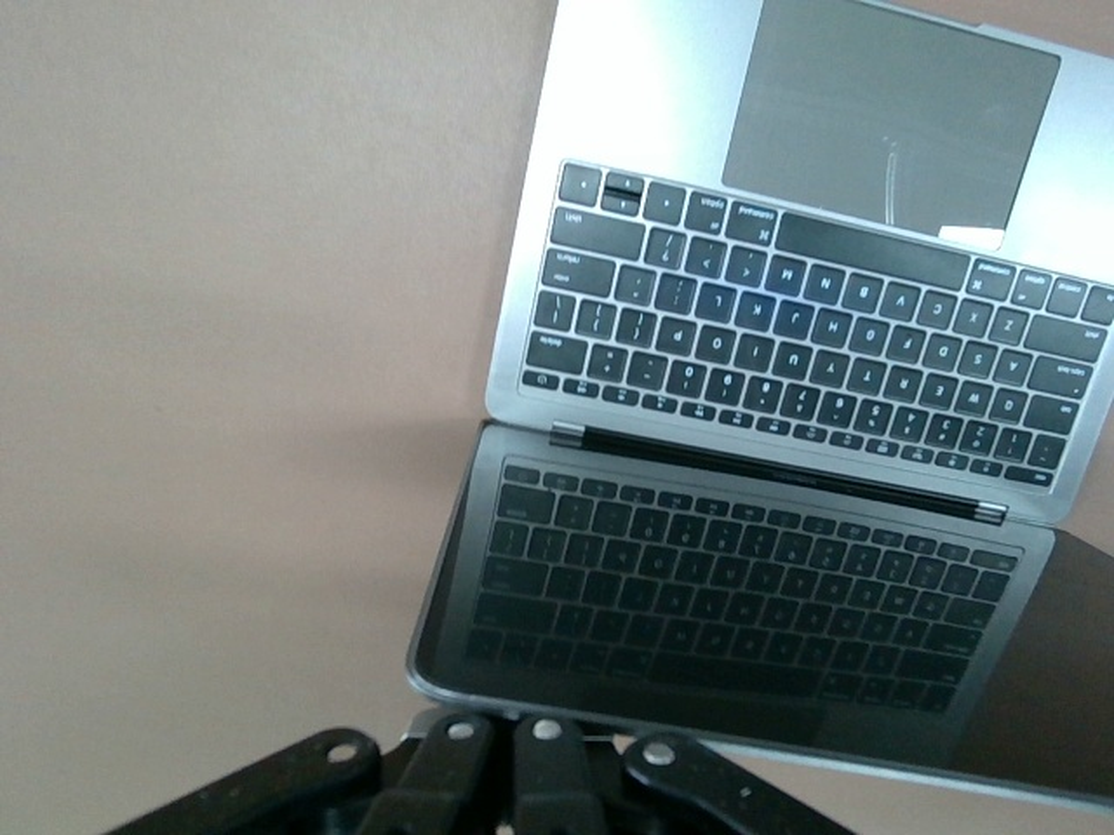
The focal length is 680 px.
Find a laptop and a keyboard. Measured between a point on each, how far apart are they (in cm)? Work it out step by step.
Laptop: at (803, 387), depth ≈ 31.7 cm
Keyboard: at (690, 303), depth ≈ 30.5 cm
Offset in the image plane ≈ 6.7 cm
Depth offset = 31.7 − 30.5 = 1.2 cm
Total distance = √(offset in the image plane² + depth offset²) = √(6.7² + 1.2²) = 6.8 cm
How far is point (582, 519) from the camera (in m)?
0.231
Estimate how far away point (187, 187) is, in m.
0.288
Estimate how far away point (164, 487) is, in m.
0.317
